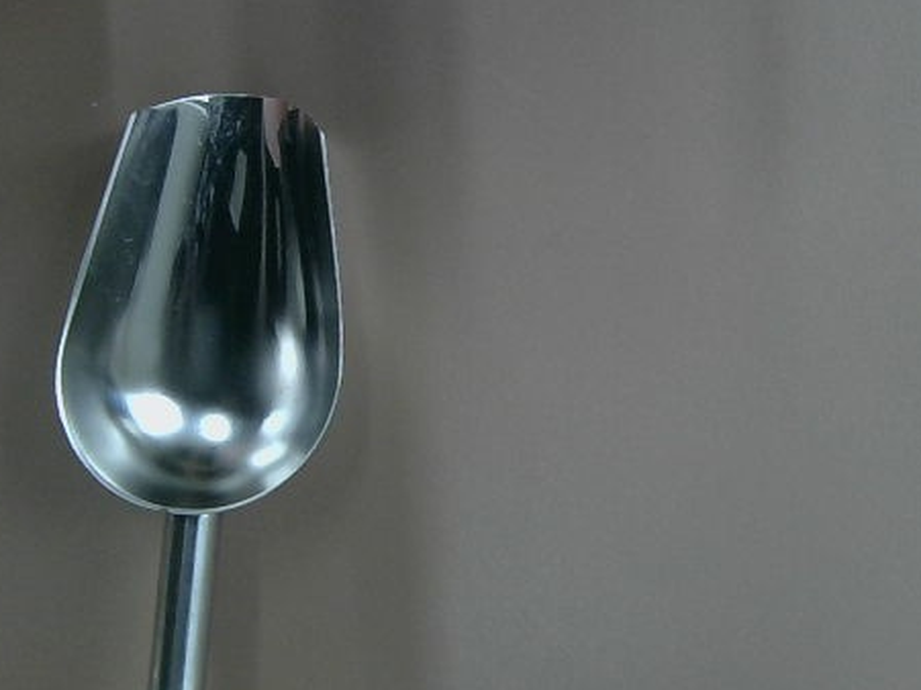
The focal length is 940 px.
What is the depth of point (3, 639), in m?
0.377
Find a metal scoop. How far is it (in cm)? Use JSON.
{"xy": [201, 354], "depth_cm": 32.9}
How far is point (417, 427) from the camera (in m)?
0.364
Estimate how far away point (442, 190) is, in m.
0.355
